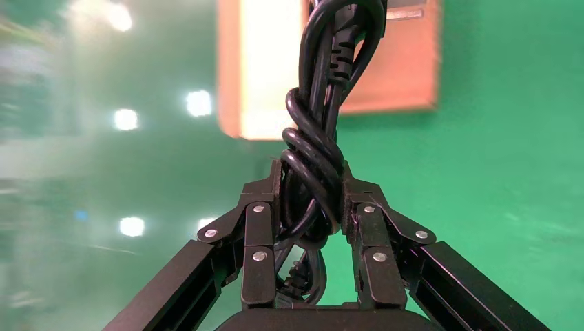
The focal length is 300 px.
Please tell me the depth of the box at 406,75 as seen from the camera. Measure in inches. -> 17.1 inches
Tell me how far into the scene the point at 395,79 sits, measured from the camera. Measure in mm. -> 440 millimetres
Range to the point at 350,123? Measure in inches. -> 19.0 inches
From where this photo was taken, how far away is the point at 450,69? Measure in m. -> 0.410 metres
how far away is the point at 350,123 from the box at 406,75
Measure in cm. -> 10.7 centimetres
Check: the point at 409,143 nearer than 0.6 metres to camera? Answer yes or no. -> yes
